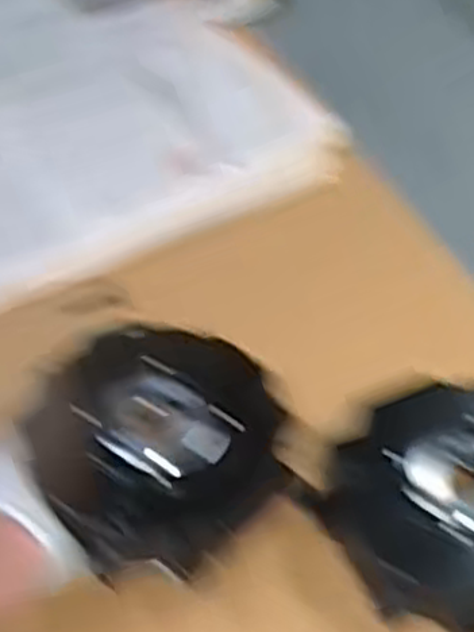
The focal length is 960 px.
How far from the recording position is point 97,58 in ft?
3.235

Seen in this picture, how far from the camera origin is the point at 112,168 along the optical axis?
2.935 feet

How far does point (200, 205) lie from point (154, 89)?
145mm

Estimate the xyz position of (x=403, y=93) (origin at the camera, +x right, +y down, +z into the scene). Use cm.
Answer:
(17.9, -23.8, 111.8)

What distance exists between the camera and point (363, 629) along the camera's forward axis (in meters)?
0.601

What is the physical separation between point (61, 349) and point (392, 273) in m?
0.306

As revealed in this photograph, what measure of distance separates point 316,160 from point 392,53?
0.263 m

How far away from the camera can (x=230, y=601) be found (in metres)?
0.591

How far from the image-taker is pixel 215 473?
56.8 cm

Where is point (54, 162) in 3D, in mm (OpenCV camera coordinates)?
(-169, -139, 900)

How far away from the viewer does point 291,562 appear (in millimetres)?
607

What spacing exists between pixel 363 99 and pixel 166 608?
0.697m

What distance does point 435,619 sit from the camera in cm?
60.5

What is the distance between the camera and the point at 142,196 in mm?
881

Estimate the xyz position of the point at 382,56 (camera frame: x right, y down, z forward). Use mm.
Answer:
(155, -276, 1107)

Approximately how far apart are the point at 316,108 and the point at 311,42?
0.183 meters

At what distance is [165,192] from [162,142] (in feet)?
0.167

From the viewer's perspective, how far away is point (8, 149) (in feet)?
2.978
